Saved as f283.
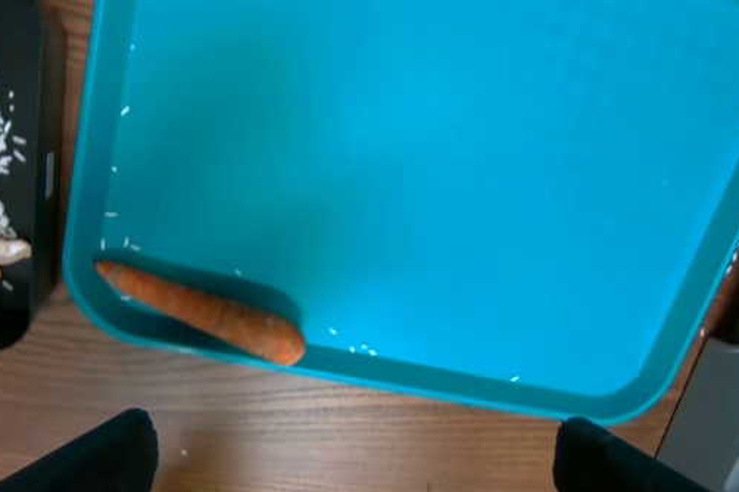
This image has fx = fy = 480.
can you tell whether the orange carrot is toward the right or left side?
Left.
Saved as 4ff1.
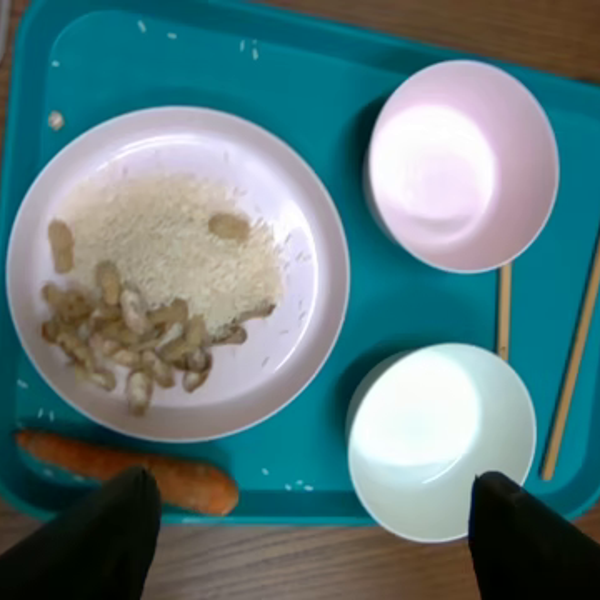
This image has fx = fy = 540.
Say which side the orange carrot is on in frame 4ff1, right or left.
Left.
